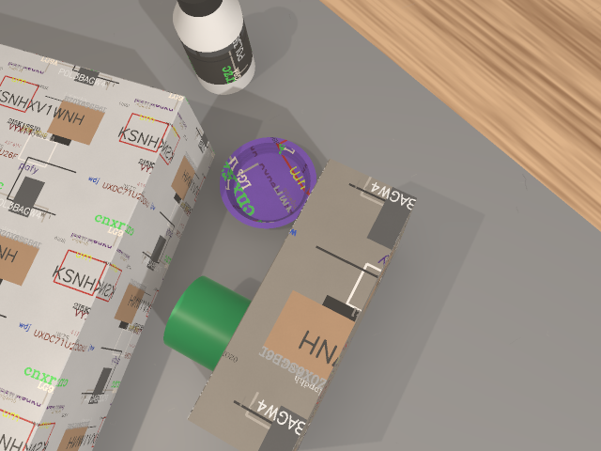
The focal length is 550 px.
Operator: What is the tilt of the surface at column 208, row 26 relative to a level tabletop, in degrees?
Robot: 61
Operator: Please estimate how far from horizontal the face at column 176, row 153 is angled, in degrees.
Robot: 90
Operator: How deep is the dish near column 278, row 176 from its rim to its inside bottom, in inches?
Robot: 0.4
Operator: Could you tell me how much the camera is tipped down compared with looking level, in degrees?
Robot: 73
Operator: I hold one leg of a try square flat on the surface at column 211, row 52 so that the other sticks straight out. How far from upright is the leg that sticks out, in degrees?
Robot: 90
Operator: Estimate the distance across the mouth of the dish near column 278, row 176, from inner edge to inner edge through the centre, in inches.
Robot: 2.4
